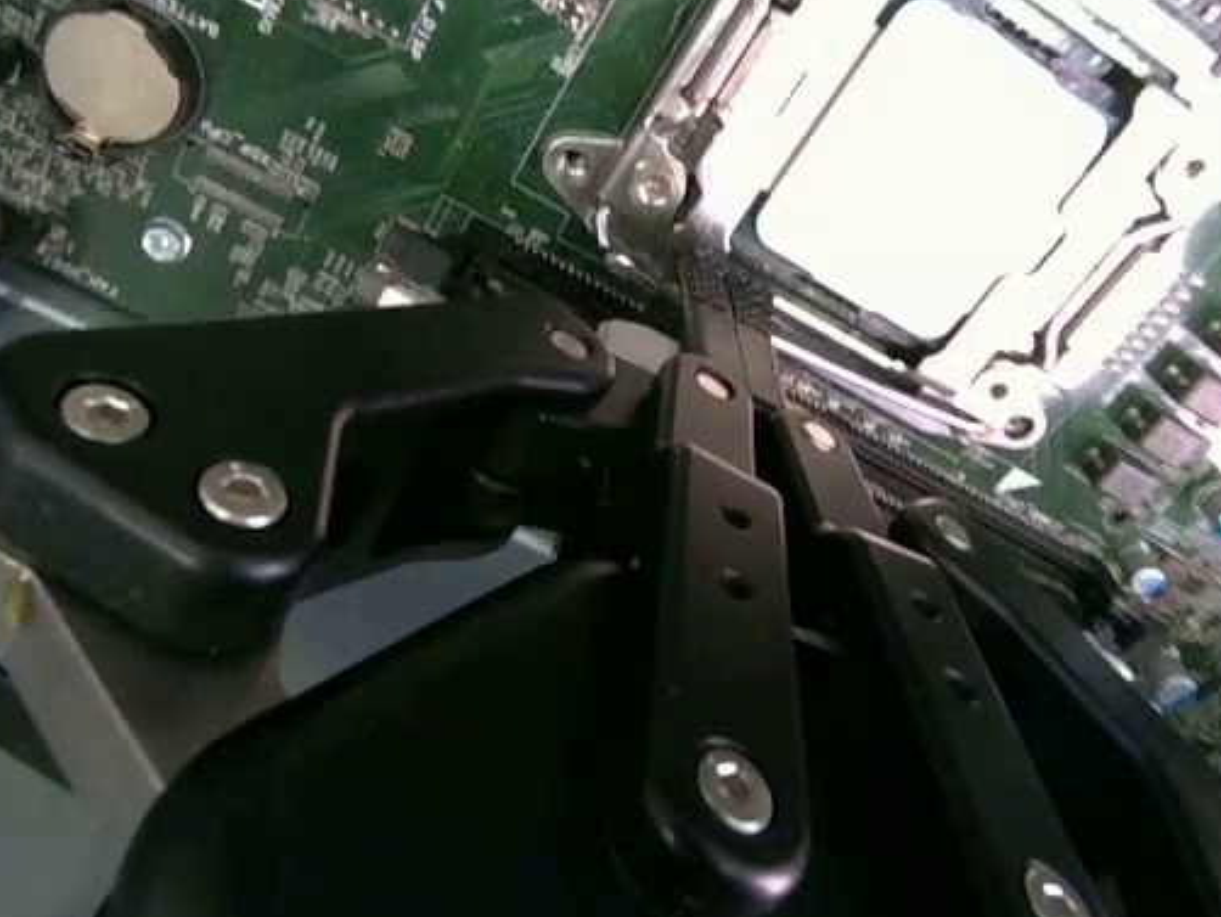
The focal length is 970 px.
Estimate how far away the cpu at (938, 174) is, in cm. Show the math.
Real size ≈ 4.3 cm
Edges: (851, 297), (1024, 56)
Size in pixels = √((1024 - 851)² + (297 - 56)²) = 297 px
Depth = focal length · real size / size in pixels = 970 · 4.3 / 297 = 14.0 cm
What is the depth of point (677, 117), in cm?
14.5
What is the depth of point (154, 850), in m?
0.05
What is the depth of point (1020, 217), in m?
0.15
